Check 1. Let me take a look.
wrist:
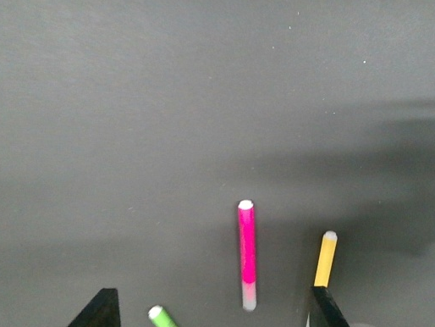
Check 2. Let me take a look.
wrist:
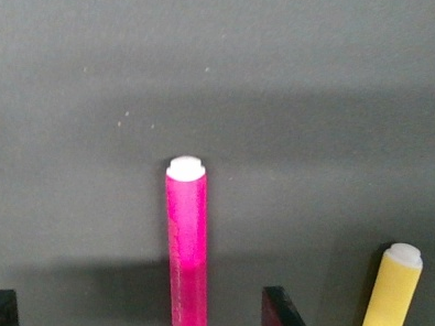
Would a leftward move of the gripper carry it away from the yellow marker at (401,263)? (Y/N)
Y

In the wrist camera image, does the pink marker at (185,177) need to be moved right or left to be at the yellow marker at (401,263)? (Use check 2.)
right

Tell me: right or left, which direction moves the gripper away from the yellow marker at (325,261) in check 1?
left

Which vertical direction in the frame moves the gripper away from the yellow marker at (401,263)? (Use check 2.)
down

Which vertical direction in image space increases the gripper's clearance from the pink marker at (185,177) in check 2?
down

